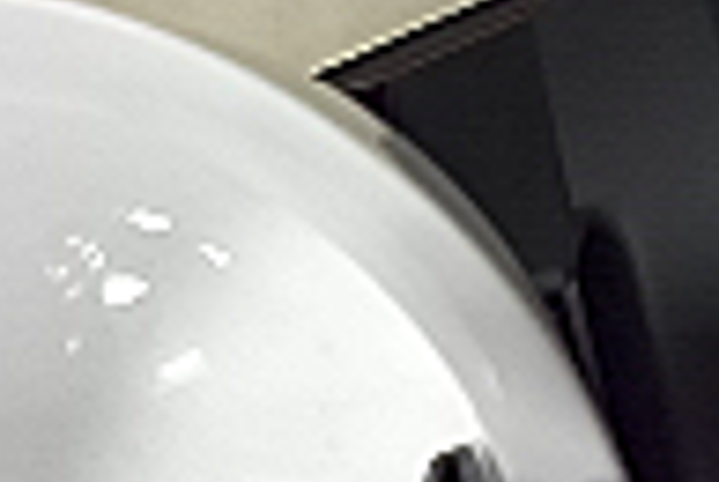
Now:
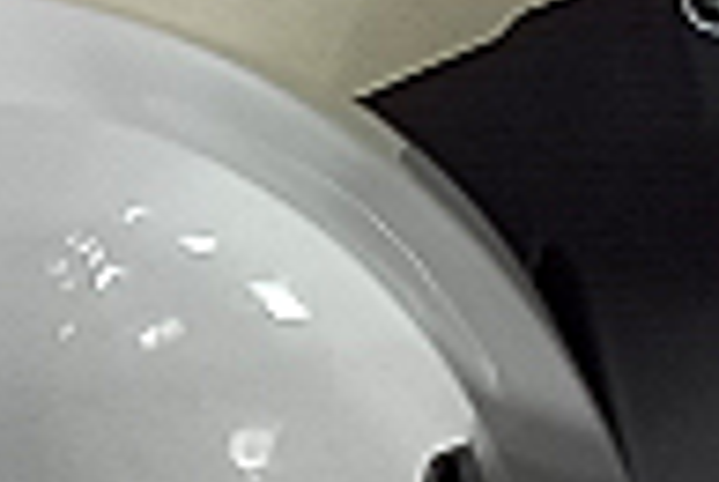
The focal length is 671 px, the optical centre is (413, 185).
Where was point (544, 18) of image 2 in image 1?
out of view
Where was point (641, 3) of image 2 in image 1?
out of view
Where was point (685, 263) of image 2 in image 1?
out of view
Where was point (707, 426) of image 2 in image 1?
out of view
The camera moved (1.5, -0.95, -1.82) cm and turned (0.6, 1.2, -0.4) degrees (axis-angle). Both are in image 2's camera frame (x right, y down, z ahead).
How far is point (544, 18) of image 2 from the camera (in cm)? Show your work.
Match in image 1: out of view, so can't triangulate
Estimated depth ≈ 52.0 cm
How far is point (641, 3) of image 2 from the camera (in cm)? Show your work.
Match in image 1: out of view, so can't triangulate
Estimated depth ≈ 48.1 cm
